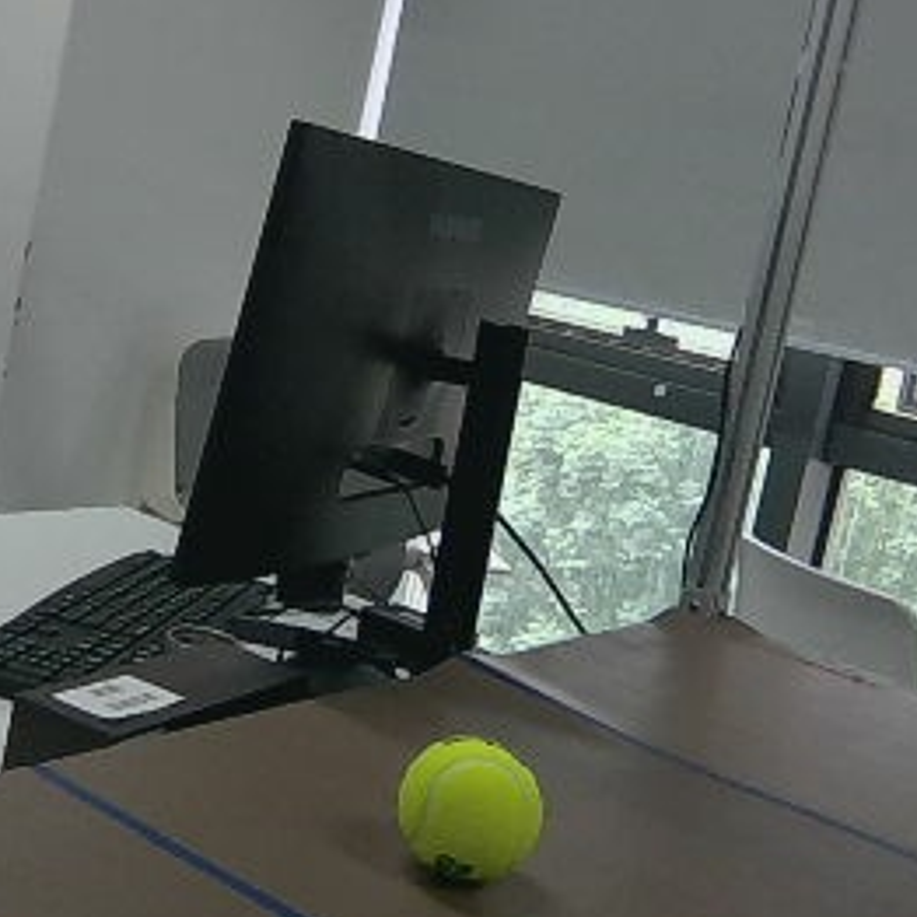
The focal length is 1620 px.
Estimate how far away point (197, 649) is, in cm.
117.2
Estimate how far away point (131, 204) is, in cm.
252.4
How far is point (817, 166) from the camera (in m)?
1.38
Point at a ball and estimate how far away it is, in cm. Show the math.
Position in the image: (474, 810)
Edge pixels: (415, 756), (519, 860)
Span in the image = √((519 − 415)² + (860 − 756)²) = 147 px
Real span ≈ 6.8 cm
Depth = focal length × real span / span in the image = 1620 × 6.8 / 147 = 74.9 cm
